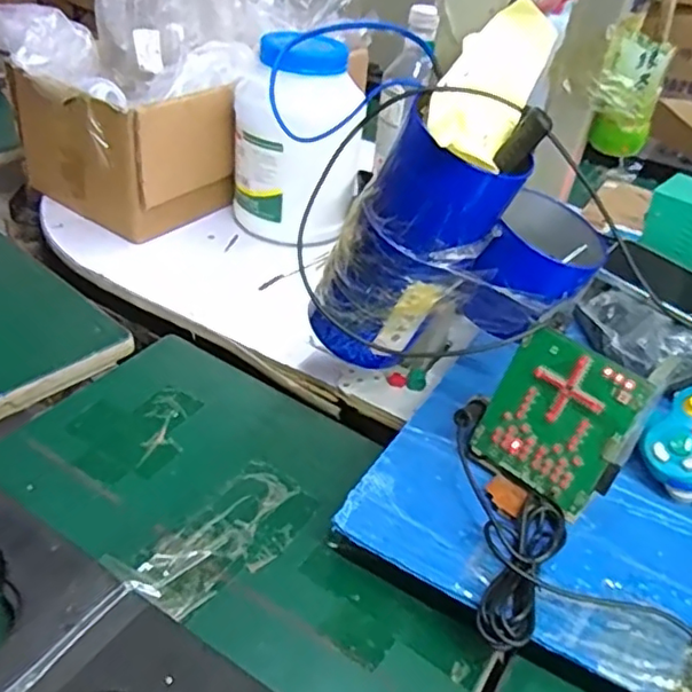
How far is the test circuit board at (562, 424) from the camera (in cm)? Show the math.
Edges: (601, 355), (529, 487)
Actual span: about 10.2 cm
Apparent span = sqrt((601 - 529)^2 + (487 - 355)^2) = 150 px
Focal length: about 670 px
Distance from the camera = focal length * actual span / apparent span = 670 * 10.2 / 150 = 45.6 cm
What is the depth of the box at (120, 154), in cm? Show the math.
Edges: (23, 151), (233, 151)
Actual span: about 25.4 cm
Apparent span = 233 - 23 = 210 px
Distance from the camera = focal length * actual span / apparent span = 670 * 25.4 / 210 = 81.0 cm
